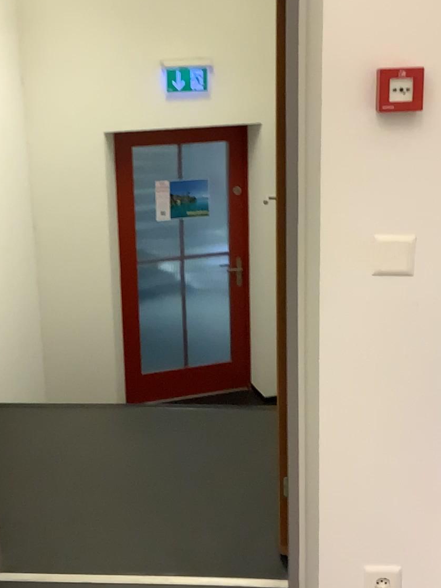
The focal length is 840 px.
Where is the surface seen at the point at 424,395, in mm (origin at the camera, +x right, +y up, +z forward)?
(451, -222, 1904)

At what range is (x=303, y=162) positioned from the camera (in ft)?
7.14

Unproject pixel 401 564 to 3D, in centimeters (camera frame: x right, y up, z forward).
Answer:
(42, -63, 202)

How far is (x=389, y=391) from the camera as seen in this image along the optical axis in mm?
1903

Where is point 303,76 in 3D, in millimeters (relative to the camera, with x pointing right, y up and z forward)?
(209, 550, 2099)

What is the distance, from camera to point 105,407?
4.12m

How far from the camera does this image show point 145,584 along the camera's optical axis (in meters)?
2.58

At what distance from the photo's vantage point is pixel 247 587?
8.42 feet

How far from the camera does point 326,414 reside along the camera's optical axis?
1.97m

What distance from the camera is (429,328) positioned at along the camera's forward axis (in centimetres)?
186

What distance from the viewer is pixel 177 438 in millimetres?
3575

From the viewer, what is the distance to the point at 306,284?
7.34 ft
